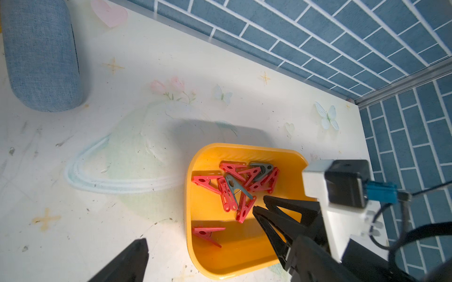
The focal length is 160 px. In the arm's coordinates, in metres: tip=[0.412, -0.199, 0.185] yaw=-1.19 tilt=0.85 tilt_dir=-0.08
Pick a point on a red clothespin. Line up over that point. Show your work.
Red clothespin: at (201, 232)
Going straight down, the gripper lands at: (170, 213)
Gap right in the picture ≈ 0.050 m
Gap up in the picture ≈ -0.029 m
Picture right, in the arm's axes = (cos(yaw), sin(yaw)) = (cos(-1.19), sin(-1.19)) = (0.372, -0.928)
Picture up, in the arm's axes = (-sin(yaw), cos(yaw)) = (0.928, 0.372)
Move = gap right × picture right + gap up × picture up = 0.050 × (0.372, -0.928) + (-0.029) × (0.928, 0.372) = (-0.008, -0.057) m
Target = tip + move = (0.412, -0.199) + (-0.008, -0.057) = (0.404, -0.256) m
Length of the move = √((-0.008)² + (-0.057)²) = 0.058 m
Lined up already (within 0.02 m)? 0.058 ≥ 0.02, so no
